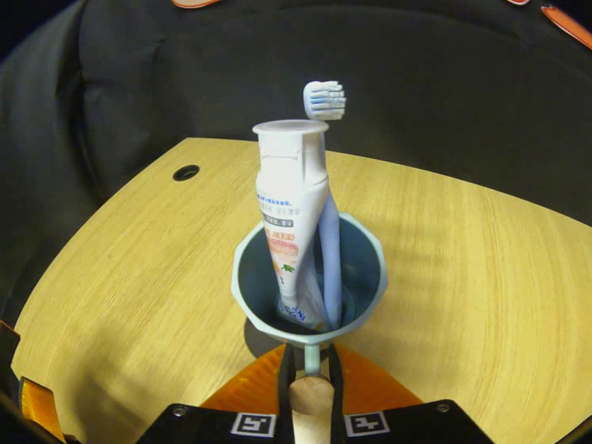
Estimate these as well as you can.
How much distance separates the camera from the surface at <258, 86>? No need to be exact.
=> I'd say 40 centimeters.
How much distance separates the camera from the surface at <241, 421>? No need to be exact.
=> I'd say 6 centimeters.
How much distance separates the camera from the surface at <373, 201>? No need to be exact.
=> I'd say 32 centimeters.
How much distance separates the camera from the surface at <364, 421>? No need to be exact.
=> I'd say 6 centimeters.
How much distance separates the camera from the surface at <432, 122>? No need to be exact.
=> I'd say 32 centimeters.
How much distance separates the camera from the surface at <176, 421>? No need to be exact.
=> I'd say 5 centimeters.
